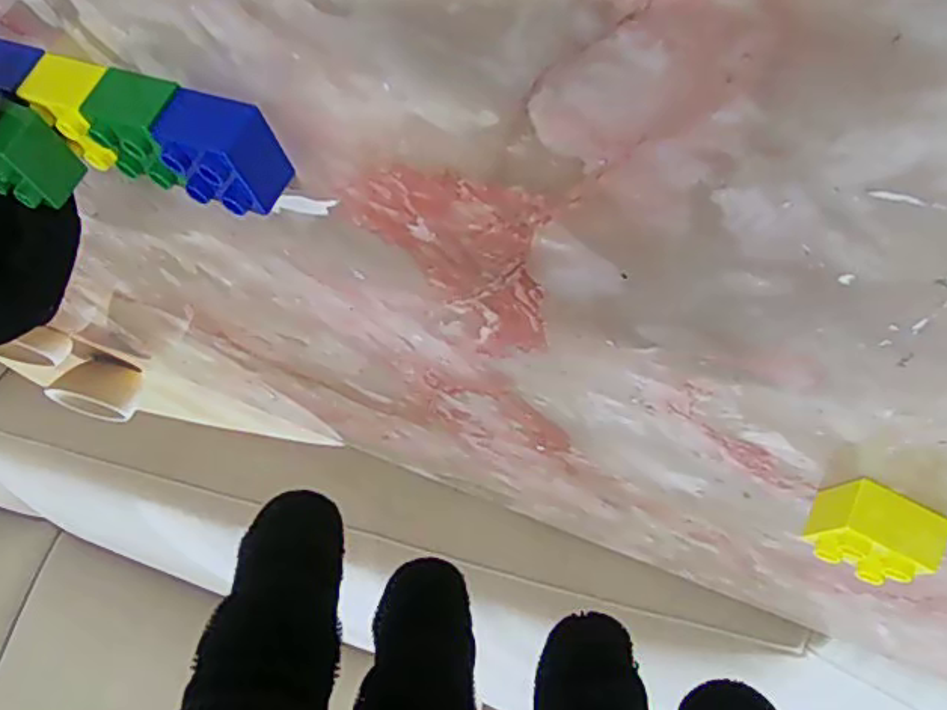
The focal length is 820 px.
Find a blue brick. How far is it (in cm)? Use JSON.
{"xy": [223, 153], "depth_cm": 24.4}
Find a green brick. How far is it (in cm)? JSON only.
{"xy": [23, 153], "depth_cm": 28.1}
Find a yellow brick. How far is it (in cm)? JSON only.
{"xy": [873, 529], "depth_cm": 26.8}
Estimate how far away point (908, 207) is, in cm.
16.1
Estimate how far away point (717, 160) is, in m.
0.17
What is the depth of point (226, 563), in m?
0.64
